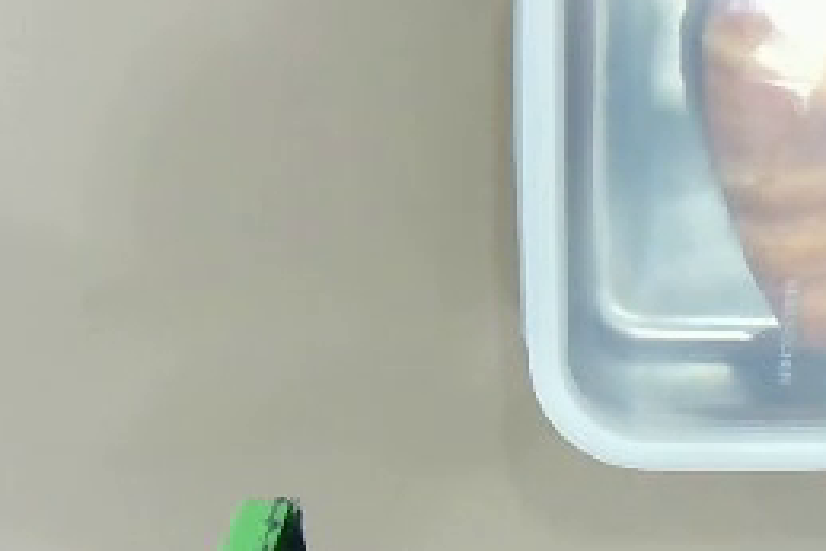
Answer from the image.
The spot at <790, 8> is 0.04 meters above the table.
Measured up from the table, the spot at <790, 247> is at 0.04 meters.
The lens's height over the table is 0.32 meters.
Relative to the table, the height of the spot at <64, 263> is 0.00 meters.
